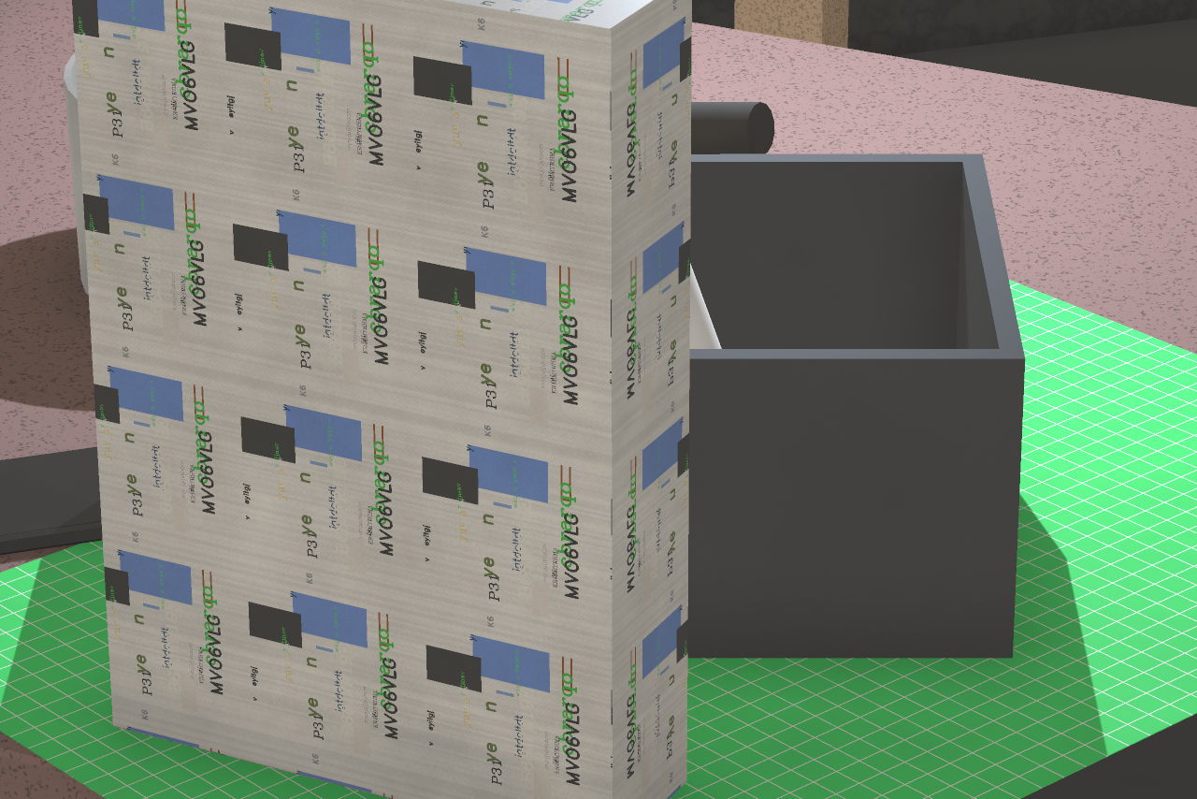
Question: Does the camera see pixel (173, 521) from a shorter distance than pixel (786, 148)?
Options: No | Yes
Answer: Yes

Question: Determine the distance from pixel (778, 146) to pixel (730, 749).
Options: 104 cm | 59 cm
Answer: 59 cm

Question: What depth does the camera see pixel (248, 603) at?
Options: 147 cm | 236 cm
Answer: 147 cm

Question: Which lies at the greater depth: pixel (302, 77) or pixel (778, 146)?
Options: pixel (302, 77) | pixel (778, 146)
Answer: pixel (778, 146)

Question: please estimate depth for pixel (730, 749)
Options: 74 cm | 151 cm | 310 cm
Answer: 151 cm

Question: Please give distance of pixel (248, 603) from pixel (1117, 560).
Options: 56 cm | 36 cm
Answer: 36 cm

